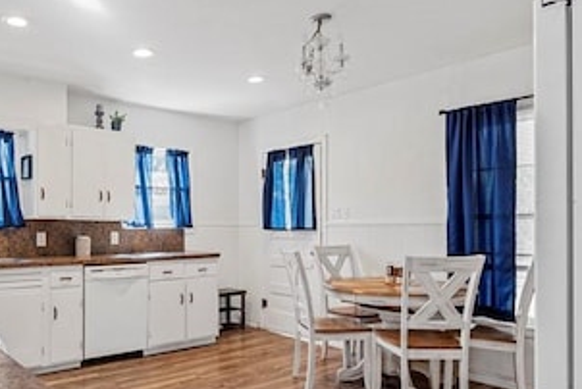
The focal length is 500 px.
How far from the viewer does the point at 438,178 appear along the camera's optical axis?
4430 mm

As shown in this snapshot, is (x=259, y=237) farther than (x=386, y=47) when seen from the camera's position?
Yes

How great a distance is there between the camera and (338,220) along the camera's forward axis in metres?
5.05

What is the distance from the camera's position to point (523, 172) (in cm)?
411

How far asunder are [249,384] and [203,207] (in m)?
2.59

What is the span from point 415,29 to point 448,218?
57.8 inches

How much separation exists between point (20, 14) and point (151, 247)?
9.43 feet

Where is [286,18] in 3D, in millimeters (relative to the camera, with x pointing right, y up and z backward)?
(-68, 1057, -3202)

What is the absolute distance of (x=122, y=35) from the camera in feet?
10.6

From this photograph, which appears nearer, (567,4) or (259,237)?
(567,4)

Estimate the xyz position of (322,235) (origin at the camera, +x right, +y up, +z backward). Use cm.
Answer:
(26, -43, -519)

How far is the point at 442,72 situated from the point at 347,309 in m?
2.04

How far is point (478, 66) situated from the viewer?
4.27 metres

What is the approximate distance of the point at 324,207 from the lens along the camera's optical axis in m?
5.19

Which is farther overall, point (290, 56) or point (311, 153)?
point (311, 153)

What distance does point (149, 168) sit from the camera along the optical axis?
519 centimetres

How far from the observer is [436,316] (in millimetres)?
3541

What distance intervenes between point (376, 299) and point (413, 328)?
0.28 meters

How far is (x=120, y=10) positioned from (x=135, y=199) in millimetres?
2388

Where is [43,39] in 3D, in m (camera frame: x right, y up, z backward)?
(-1.67, 1.05, -3.18)

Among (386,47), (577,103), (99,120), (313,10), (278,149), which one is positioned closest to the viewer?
(577,103)

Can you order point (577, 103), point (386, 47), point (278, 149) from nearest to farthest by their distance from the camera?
point (577, 103) → point (386, 47) → point (278, 149)

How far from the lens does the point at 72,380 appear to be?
3.40 m
